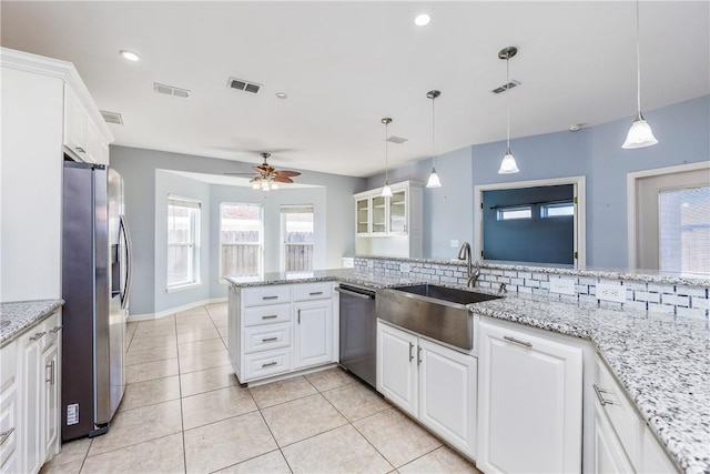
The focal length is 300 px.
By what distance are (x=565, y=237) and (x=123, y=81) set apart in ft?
19.8

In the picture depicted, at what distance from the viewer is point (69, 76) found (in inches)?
74.7

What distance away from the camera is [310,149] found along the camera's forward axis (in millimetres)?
4746

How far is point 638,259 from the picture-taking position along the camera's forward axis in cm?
345

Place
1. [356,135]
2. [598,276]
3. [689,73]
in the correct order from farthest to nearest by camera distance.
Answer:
[356,135]
[689,73]
[598,276]

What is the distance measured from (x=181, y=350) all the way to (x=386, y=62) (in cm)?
369

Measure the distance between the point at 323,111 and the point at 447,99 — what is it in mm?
1296

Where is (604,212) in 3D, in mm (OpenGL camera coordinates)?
(2987, 293, -3656)

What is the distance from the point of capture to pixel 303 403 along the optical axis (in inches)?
95.0

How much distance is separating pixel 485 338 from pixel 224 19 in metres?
2.44

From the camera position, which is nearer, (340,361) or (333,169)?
(340,361)

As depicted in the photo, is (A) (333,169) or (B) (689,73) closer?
(B) (689,73)

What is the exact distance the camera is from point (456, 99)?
3031 millimetres

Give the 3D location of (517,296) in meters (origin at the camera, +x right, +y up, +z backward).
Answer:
(1.03, -0.38, -1.93)

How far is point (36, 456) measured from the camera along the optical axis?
1540mm

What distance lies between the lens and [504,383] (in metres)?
1.53

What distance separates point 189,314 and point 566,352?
211 inches

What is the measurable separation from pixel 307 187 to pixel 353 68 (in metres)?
4.11

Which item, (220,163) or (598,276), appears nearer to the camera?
(598,276)

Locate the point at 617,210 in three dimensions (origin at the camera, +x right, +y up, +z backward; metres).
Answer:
(3.06, 0.31, -3.55)

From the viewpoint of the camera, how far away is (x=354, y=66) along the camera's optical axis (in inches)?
95.2

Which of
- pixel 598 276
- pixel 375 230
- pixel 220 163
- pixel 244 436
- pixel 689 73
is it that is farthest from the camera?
pixel 375 230

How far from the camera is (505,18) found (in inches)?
74.3
